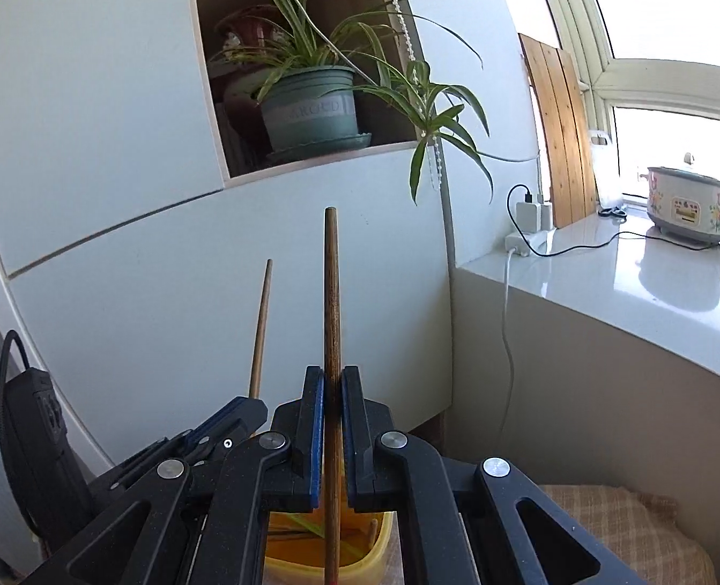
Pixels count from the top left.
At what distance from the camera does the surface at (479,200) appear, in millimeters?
515

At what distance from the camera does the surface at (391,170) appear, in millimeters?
434

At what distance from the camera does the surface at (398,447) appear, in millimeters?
76

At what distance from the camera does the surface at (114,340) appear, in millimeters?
315

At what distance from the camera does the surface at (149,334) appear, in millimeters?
337

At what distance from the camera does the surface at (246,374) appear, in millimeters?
418

